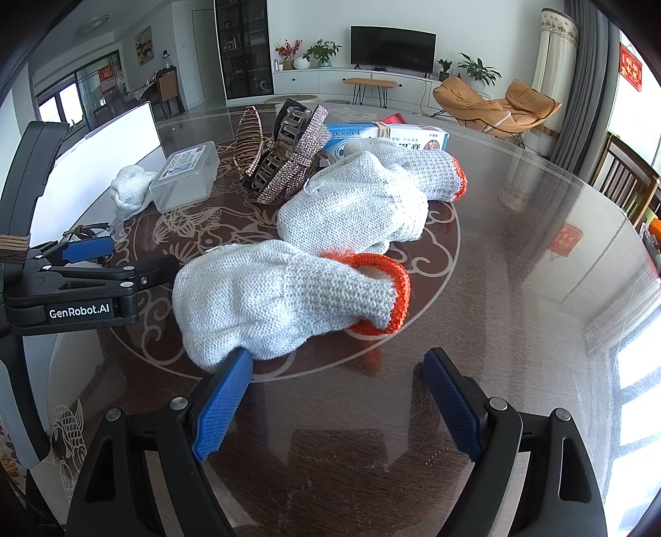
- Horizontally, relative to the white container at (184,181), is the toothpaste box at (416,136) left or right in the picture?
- right
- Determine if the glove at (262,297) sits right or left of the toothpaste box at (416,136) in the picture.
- left
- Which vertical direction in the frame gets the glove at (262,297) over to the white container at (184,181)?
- up
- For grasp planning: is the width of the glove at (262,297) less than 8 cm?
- yep
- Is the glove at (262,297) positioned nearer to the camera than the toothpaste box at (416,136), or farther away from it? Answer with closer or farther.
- closer
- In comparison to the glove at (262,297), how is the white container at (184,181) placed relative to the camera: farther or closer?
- farther
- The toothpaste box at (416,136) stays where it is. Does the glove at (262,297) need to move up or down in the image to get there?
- up
